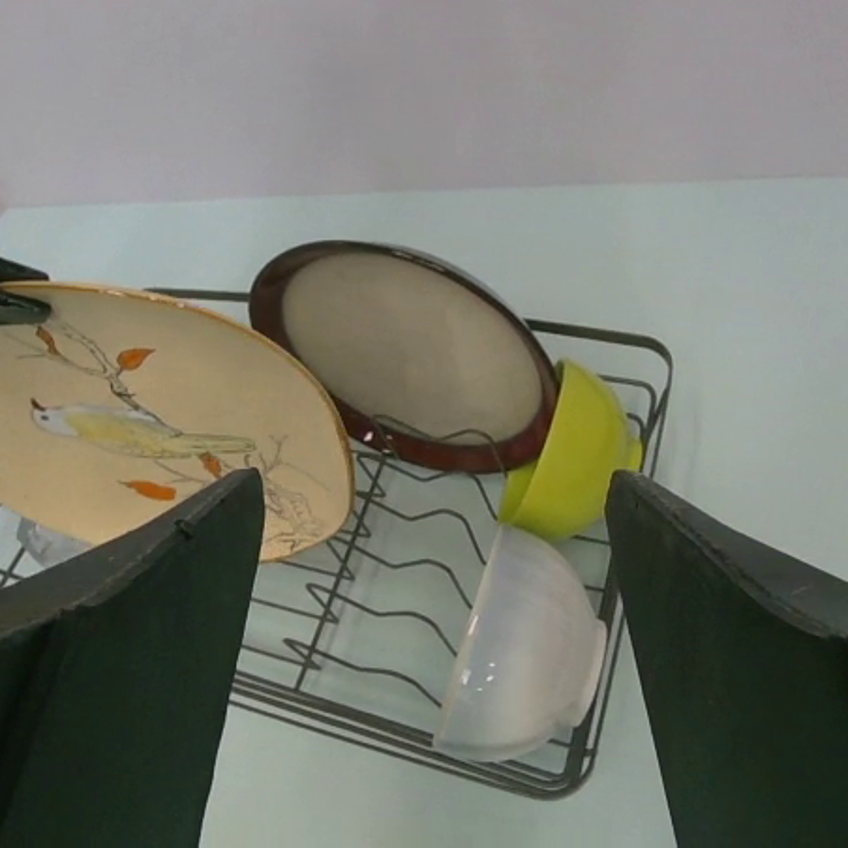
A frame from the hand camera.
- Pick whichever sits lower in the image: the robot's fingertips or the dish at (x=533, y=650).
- The dish at (x=533, y=650).
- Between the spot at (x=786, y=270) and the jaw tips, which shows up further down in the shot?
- The jaw tips.
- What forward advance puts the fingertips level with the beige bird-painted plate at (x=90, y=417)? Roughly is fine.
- 5 inches.
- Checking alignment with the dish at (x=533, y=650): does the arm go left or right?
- Right.
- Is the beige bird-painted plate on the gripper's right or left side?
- Left.
